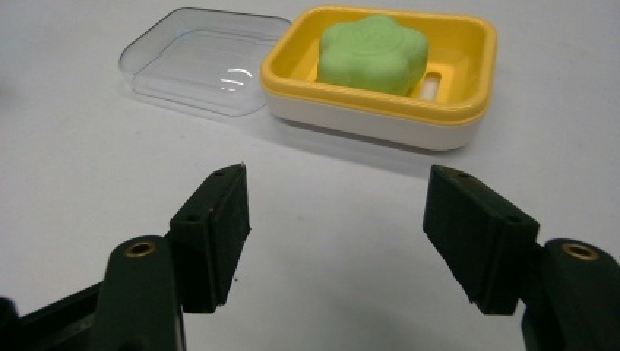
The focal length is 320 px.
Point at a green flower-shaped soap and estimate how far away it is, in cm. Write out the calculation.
Pixel: (373, 51)
Opposite edges: (319, 43), (426, 60)
Size in the image = √((426 - 319)² + (60 - 43)²) = 108 px
Actual size ≈ 6.3 cm
Depth = focal length × actual size / size in the image = 320 × 6.3 / 108 = 18.7 cm
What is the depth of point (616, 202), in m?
0.153
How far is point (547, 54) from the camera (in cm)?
22.2
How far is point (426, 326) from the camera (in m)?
0.131
